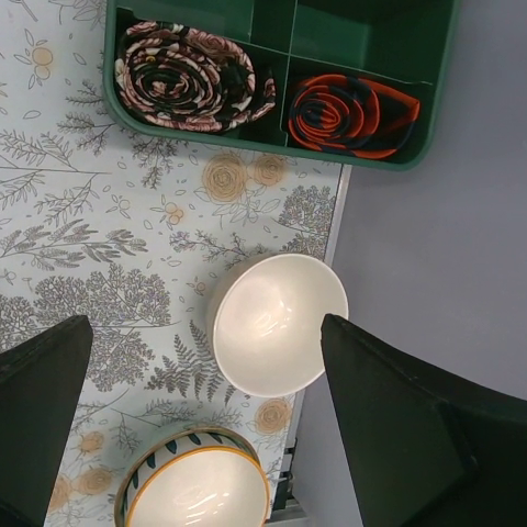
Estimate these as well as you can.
Seen from the wrist camera, is moving the floral cloth at 184,77 toward the white bowl at 270,304 a move to the right or to the left?
=> Right
Does the floral cloth at 184,77 measure narrower than 5 inches?
=> Yep
With the floral cloth at 184,77 as the fixed target, is the white bowl at 270,304 moved down or up in the image?
=> Up
